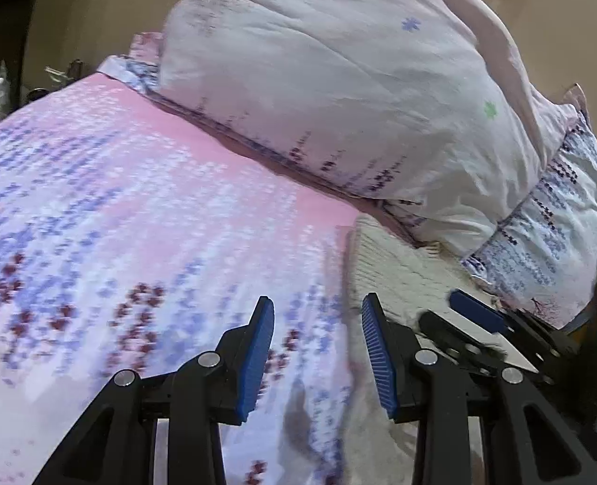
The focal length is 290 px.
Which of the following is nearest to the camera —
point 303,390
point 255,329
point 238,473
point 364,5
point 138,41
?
point 255,329

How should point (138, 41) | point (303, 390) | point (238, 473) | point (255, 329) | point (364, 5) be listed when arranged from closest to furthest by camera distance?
point (255, 329) → point (238, 473) → point (303, 390) → point (364, 5) → point (138, 41)

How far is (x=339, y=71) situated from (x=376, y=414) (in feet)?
0.967

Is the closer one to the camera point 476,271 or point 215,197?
point 215,197

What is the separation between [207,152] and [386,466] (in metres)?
0.319

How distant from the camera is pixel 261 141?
0.998ft

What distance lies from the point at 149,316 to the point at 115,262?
4.3cm

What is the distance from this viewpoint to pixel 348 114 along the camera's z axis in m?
0.264

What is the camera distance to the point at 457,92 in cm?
24.2

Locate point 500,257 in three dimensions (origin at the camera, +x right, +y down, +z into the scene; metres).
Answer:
(0.331, 0.028, 0.397)

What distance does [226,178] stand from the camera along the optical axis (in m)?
0.272

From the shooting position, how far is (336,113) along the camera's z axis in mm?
264

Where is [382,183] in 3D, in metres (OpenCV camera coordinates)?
(0.097, -0.068, 0.324)

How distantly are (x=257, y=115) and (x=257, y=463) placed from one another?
0.293 metres

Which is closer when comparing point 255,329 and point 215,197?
point 255,329

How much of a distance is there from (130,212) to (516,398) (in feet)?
0.780

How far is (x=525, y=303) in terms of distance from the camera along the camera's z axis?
413 mm

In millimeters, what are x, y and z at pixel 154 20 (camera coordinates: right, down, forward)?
(-270, -393, 364)

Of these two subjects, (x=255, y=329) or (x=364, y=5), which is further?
(x=364, y=5)

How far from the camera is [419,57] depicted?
0.746 feet

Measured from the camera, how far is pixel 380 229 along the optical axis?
31.2cm

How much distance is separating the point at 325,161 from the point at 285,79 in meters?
0.100

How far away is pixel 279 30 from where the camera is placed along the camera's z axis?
8.97 inches
